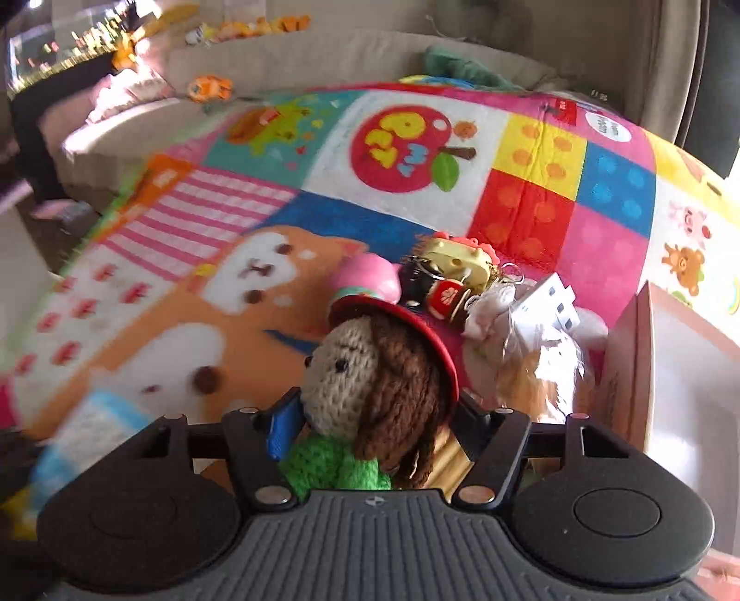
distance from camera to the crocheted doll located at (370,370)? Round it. about 12 centimetres
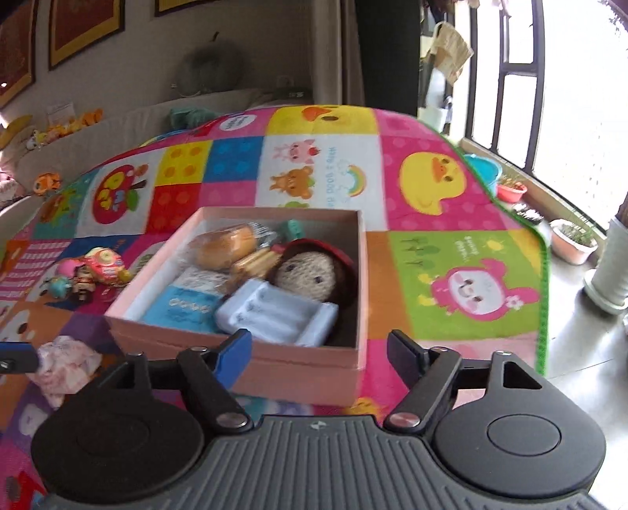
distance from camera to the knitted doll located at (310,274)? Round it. about 23 centimetres
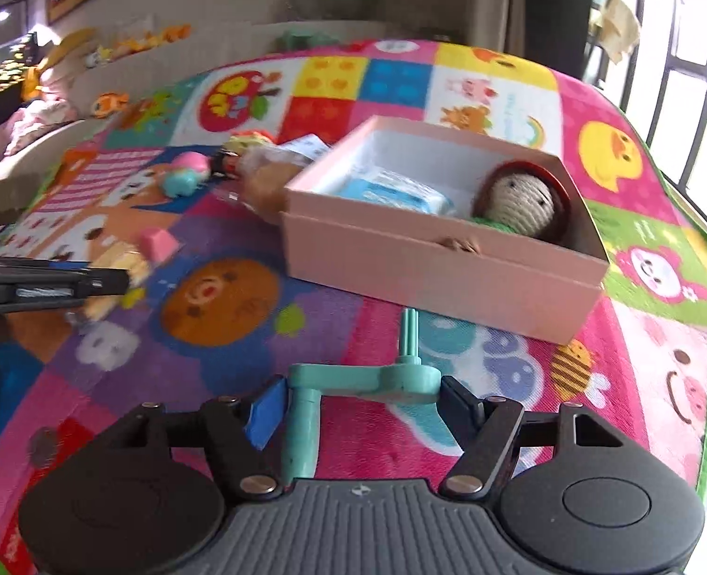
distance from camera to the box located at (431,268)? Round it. about 20 centimetres
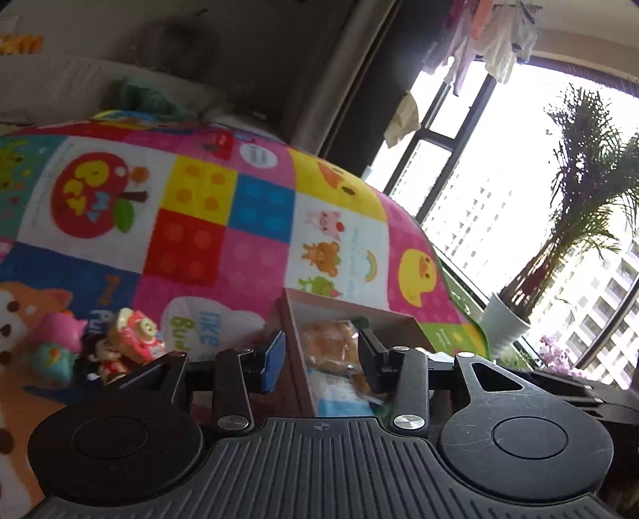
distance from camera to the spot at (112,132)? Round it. about 36 centimetres
